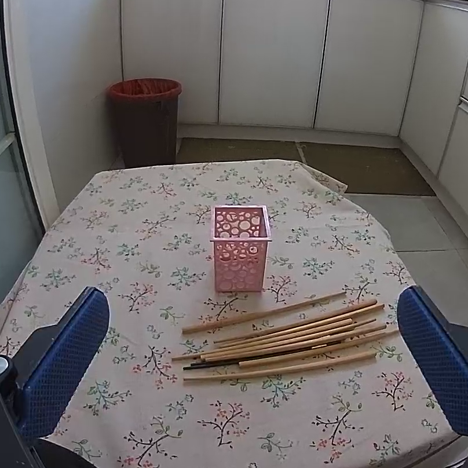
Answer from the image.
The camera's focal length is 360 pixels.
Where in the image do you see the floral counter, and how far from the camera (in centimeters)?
x=163, y=428, 31 cm
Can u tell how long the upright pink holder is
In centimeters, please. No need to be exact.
12
